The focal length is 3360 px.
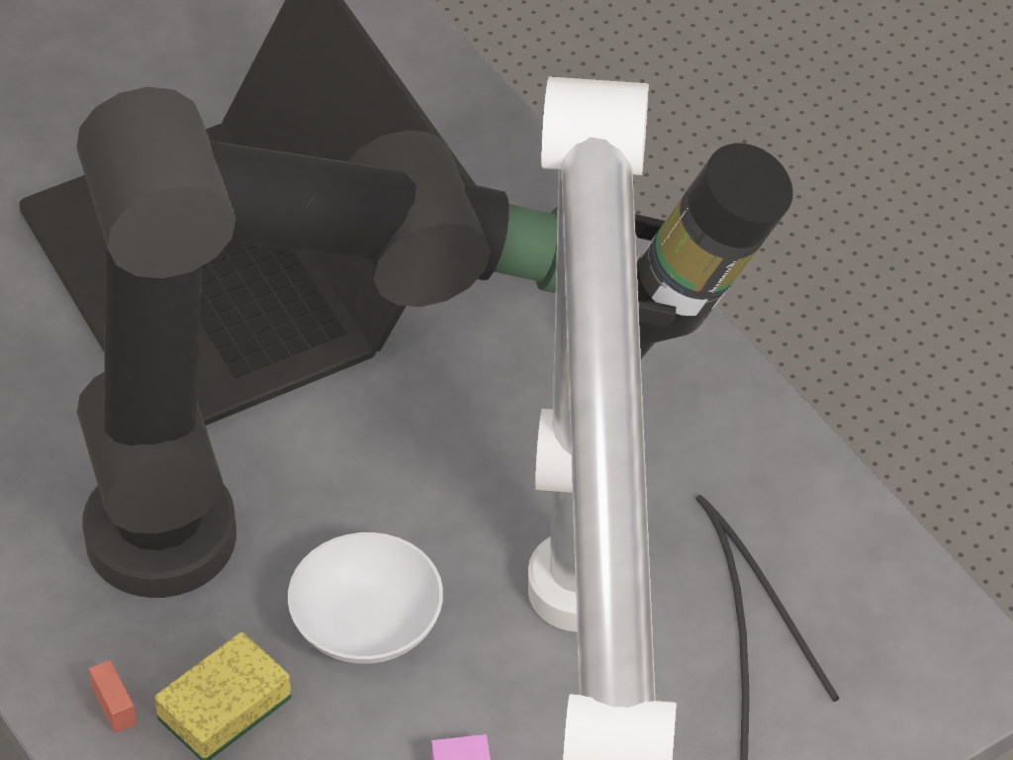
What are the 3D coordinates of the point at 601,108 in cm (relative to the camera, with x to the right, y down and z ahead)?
(6.9, -19.5, 242.1)

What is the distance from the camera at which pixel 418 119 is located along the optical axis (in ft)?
9.778

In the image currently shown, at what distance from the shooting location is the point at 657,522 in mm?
2922

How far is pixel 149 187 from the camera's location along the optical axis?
2.502 metres

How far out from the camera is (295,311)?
305.7 cm

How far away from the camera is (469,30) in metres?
4.179

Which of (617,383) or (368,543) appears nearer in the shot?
(617,383)

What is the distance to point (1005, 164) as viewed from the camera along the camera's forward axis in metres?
4.037

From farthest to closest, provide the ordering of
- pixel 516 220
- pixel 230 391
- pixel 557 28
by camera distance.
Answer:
pixel 557 28 > pixel 230 391 > pixel 516 220

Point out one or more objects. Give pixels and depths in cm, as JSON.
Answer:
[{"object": "bowl", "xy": [365, 597], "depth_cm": 286.7}, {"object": "sponge", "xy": [223, 697], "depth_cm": 276.6}]

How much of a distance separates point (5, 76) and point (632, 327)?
3.558ft

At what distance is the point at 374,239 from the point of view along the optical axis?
270.9cm

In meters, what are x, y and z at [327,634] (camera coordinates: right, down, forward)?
(-0.151, 0.215, 2.841)

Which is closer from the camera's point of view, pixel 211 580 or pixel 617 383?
pixel 617 383

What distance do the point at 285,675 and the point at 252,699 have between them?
0.035m

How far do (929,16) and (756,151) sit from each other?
151.1 cm

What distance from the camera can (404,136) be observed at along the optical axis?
2.777m

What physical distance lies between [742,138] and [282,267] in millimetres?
1106
